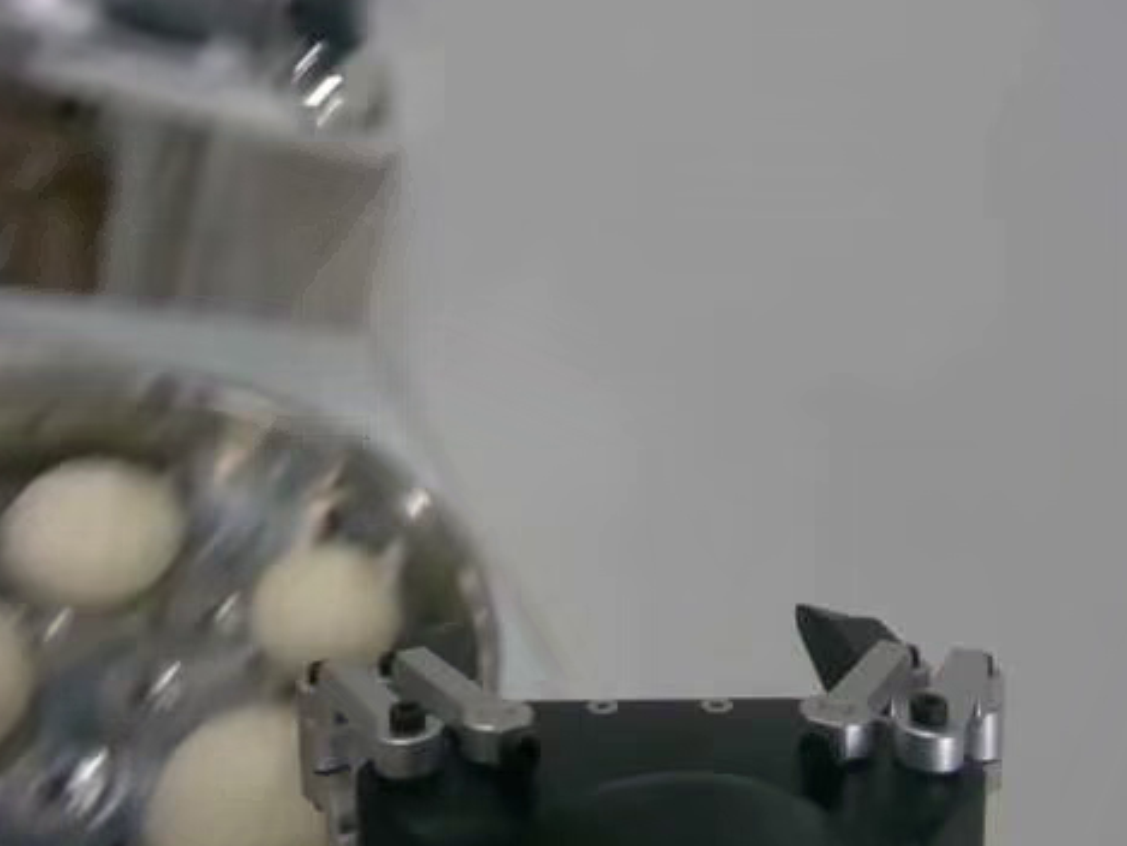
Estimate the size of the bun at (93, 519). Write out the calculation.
Real size ≈ 7.5 cm
Edges: (77, 606), (105, 457)
Apparent size = √((105 - 77)² + (606 - 457)²) = 152 px
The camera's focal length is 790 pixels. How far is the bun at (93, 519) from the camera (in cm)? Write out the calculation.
Depth = focal length · real size / apparent size = 790 · 7.5 / 152 = 39.0 cm
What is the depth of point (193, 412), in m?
0.436
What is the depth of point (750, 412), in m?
0.522
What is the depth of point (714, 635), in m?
0.544
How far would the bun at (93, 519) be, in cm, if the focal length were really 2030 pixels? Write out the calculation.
Depth = focal length · real size / apparent size = 2030 · 7.5 / 152 = 100.2 cm
